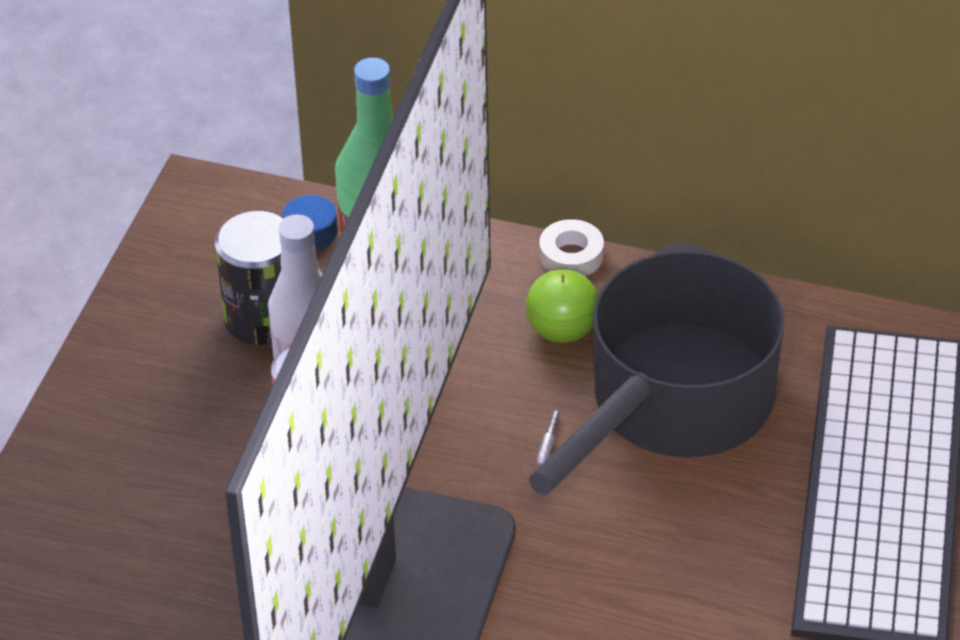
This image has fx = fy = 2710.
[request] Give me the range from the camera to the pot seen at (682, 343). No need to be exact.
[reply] About 2.5 m.
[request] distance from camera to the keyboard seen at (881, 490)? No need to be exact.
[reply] About 2.4 m.
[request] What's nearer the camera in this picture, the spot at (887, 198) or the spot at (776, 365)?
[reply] The spot at (776, 365).
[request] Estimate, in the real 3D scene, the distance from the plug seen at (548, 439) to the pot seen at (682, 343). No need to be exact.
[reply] About 0.2 m.
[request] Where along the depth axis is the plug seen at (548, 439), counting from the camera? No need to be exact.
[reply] About 2.4 m.
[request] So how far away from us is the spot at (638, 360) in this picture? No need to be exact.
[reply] About 2.5 m.
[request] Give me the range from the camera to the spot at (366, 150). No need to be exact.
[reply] About 2.4 m.
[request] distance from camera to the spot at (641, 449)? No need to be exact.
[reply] About 2.4 m.
